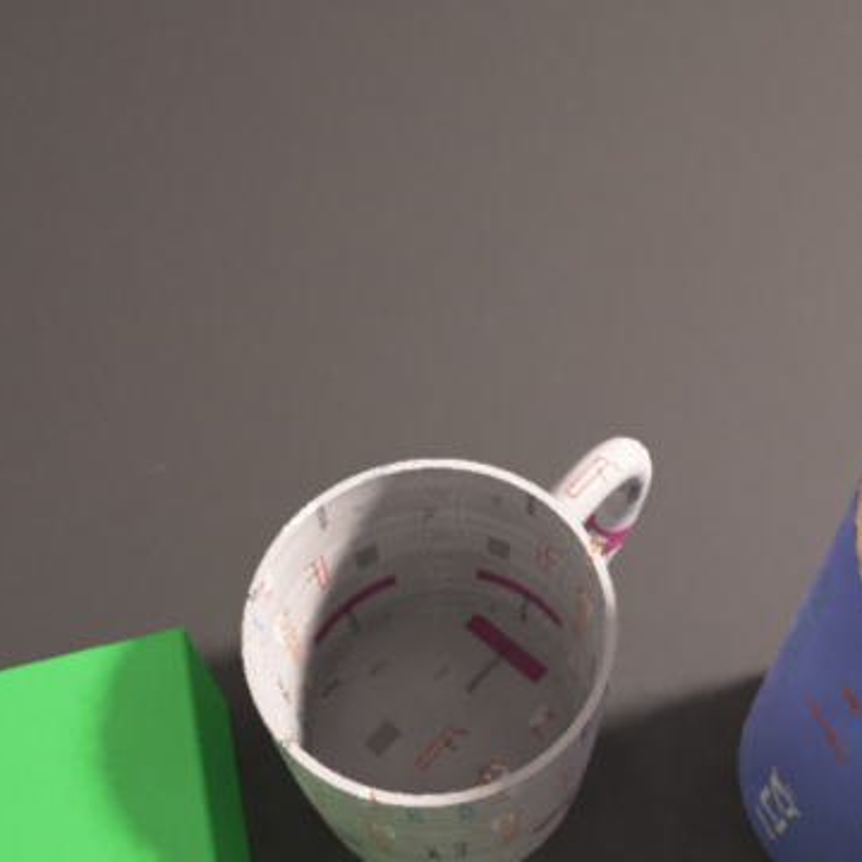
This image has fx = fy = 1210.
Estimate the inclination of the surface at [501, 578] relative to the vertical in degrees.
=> approximately 3°
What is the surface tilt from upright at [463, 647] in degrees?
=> approximately 90°
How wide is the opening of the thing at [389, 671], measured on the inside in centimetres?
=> approximately 6.7 cm
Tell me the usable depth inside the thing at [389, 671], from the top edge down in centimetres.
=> approximately 6.6 cm
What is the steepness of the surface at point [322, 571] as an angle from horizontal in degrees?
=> approximately 89°
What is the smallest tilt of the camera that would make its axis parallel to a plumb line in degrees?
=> approximately 33°
